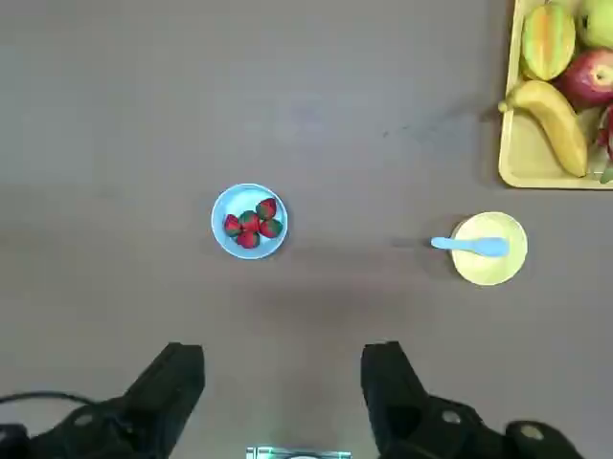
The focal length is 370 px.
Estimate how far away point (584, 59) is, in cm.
51.6
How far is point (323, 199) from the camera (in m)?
0.617
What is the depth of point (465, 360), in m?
0.666
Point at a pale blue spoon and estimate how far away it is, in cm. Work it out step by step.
Pixel: (469, 245)
Endpoints: (434, 247), (509, 247)
Size in pixels = 509 - 434 = 75 px
Actual size ≈ 12.1 cm
Depth = focal length × actual size / size in pixels = 370 × 12.1 / 75 = 59.7 cm
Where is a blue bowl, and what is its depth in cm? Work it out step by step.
Pixel: (218, 207)
Endpoints: (211, 221), (287, 221)
Size in pixels = 287 - 211 = 76 px
Actual size ≈ 12.1 cm
Depth = focal length × actual size / size in pixels = 370 × 12.1 / 76 = 58.9 cm
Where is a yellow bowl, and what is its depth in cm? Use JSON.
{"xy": [498, 271], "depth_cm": 59.9}
